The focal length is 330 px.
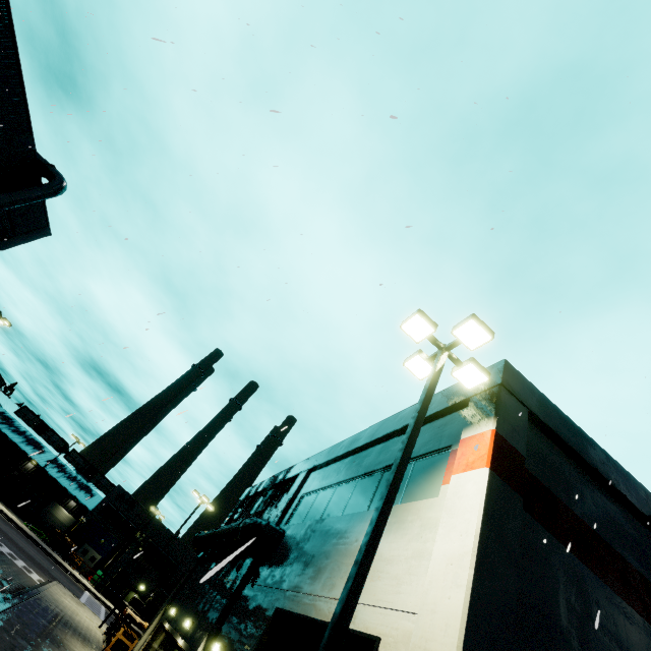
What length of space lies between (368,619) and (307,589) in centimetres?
314

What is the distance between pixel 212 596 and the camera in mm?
14469

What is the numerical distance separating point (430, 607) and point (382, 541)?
8.62 feet

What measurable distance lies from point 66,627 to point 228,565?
30.4 feet

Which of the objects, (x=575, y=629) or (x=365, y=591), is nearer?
(x=575, y=629)

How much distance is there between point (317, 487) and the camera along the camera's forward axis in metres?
13.8

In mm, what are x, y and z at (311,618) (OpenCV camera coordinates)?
(-323, 6913, 7668)

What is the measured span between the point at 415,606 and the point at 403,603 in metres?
0.34

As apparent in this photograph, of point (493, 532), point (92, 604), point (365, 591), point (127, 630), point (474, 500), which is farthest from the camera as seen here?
point (92, 604)

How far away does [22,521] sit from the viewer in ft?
150

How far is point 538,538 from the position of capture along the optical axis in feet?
21.0

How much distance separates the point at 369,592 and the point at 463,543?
267 centimetres

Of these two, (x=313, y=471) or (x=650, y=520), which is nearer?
(x=650, y=520)

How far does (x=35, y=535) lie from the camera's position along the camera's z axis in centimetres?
4031

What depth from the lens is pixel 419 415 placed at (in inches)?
257

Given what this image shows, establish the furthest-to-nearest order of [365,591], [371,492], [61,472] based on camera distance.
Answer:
[61,472]
[371,492]
[365,591]

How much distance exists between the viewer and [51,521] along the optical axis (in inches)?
2056

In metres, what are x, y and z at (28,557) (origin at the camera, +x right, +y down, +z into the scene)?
(-24.60, 19.28, 27.00)

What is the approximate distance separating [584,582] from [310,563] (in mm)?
6738

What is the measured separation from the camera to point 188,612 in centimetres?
1543

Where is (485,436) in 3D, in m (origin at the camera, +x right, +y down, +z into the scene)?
(3.52, 2.44, 7.14)

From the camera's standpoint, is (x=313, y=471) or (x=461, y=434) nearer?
(x=461, y=434)

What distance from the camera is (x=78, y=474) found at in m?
57.2
